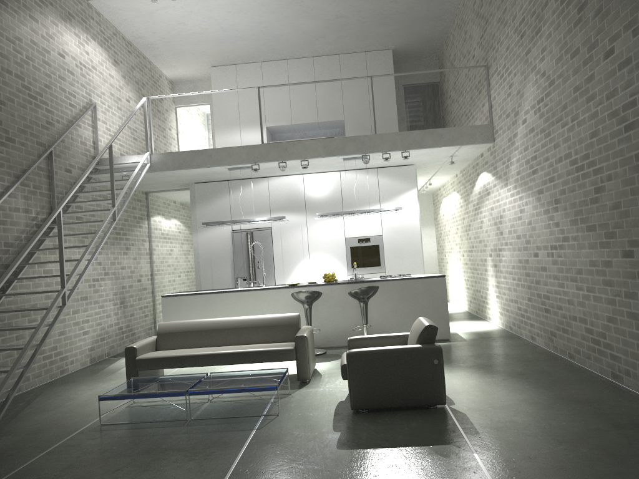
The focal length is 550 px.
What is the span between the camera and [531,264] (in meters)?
7.37

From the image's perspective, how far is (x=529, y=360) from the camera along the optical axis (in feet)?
21.2

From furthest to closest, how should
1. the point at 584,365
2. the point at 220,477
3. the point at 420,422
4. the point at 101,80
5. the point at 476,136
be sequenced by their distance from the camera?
the point at 101,80
the point at 476,136
the point at 584,365
the point at 420,422
the point at 220,477

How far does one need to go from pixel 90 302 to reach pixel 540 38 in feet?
24.0

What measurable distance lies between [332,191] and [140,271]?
4018 millimetres

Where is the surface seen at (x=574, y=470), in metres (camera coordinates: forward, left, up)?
(3.27, -1.51, -1.37)

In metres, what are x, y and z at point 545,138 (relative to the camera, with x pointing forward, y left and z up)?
(6.53, -2.66, 1.19)

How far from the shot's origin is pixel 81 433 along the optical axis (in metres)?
4.83

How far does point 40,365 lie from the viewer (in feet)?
23.6

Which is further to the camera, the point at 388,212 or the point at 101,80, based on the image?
the point at 101,80

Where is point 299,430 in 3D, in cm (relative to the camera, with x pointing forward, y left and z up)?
(444, 16, -153)

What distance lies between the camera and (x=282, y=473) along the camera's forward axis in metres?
3.57

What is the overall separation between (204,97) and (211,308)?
691cm

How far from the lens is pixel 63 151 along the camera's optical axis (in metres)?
8.15

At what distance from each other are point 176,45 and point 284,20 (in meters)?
2.42

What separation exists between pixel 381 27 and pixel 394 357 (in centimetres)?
849

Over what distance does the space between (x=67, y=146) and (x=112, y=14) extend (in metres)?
3.07

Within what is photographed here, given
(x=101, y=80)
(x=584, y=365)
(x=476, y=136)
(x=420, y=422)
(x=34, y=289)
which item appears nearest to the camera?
(x=420, y=422)

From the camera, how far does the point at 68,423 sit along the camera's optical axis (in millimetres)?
5171

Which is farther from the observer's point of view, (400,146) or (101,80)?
(101,80)

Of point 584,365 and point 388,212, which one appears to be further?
point 388,212

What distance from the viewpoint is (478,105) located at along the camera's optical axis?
380 inches

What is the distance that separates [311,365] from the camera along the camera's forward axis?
6.27 m
